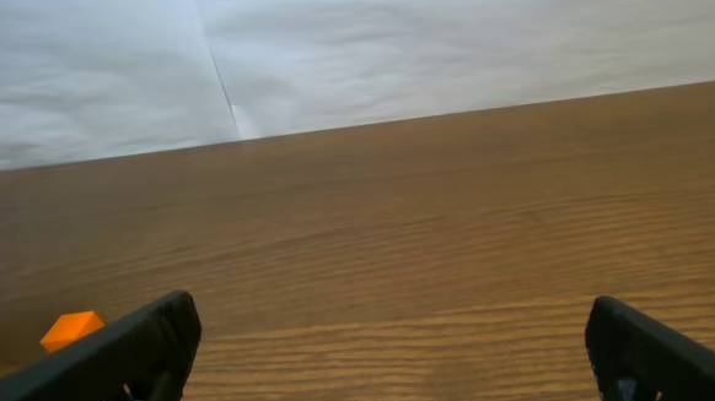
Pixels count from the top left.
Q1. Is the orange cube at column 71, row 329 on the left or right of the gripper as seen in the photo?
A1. Left

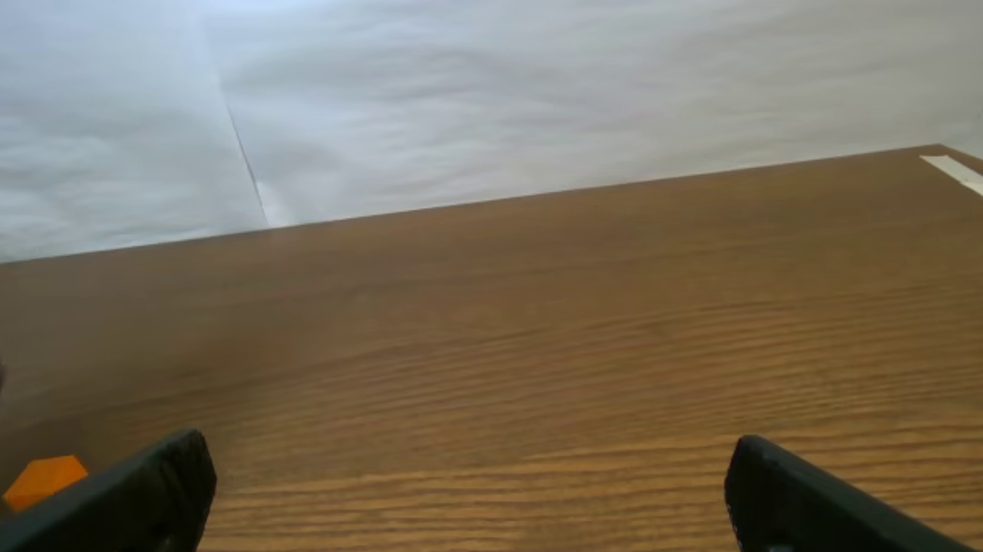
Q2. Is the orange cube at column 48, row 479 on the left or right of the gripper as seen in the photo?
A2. Left

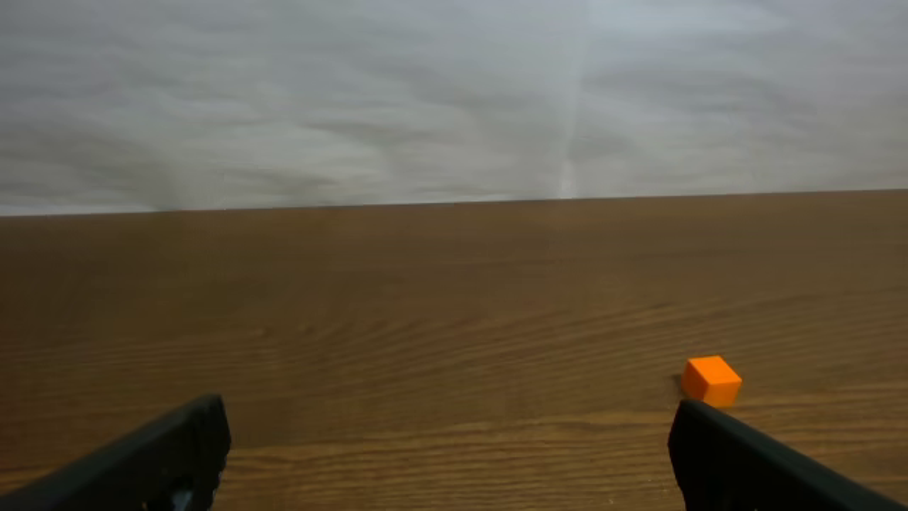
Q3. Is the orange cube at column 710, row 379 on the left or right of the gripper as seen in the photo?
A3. Right

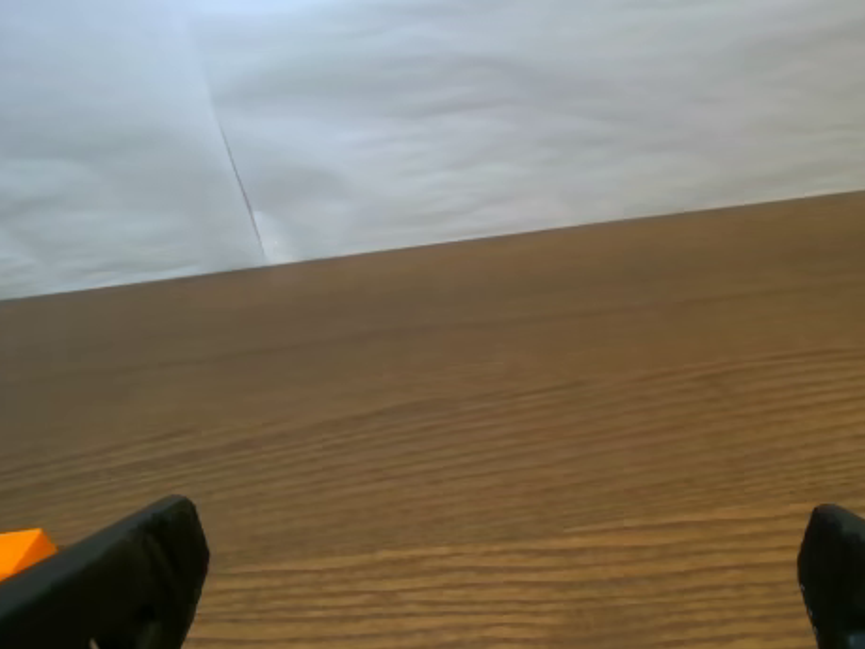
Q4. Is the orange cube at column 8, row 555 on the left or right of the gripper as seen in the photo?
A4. Left

